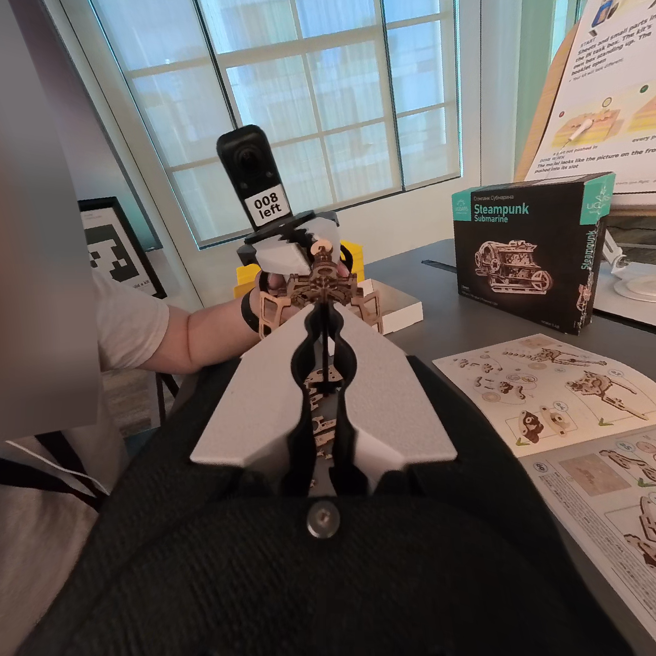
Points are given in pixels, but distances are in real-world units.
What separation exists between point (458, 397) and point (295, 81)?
3.293m

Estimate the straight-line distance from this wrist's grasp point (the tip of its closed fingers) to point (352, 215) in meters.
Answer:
3.043

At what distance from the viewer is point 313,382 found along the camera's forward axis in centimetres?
35.4

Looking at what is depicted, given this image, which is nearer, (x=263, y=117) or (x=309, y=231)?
(x=309, y=231)

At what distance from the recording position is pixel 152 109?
2.310 meters

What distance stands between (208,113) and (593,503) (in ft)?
10.587

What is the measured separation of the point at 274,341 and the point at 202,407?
0.035m

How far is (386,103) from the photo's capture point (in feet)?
8.859

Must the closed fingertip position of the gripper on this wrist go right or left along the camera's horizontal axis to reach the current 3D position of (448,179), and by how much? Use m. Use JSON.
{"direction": "right", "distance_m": 1.354}

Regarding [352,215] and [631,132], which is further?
[352,215]

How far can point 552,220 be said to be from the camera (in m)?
0.300

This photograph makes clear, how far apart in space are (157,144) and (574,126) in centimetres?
304.4

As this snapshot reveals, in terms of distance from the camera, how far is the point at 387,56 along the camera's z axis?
2.552m

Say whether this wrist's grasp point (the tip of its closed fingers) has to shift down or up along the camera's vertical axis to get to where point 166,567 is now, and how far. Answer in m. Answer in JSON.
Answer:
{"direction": "down", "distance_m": 0.052}

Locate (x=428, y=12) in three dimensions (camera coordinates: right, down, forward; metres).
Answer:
(0.921, -2.888, 2.520)

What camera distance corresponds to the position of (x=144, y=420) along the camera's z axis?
153.4 centimetres

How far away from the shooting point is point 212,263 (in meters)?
2.783

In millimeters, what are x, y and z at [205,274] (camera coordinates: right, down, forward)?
(-1252, -542, 2806)

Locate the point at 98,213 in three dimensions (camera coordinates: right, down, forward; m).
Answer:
(-0.622, -0.312, 0.747)

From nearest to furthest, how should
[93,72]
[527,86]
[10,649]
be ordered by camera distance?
[10,649], [93,72], [527,86]

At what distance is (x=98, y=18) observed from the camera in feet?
6.595

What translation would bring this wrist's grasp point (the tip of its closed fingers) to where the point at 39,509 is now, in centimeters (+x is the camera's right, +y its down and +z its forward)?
(-24.3, 16.7, 8.0)

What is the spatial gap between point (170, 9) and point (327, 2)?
126.7 centimetres

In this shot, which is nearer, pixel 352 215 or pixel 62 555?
pixel 62 555

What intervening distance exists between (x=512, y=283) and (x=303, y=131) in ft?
9.601

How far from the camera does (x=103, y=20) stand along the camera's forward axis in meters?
2.056

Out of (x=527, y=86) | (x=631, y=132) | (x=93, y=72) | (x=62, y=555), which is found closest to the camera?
(x=62, y=555)
